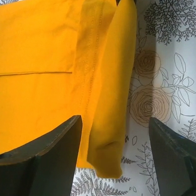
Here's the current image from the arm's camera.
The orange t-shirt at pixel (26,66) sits 15.0 centimeters from the gripper's fingertips.
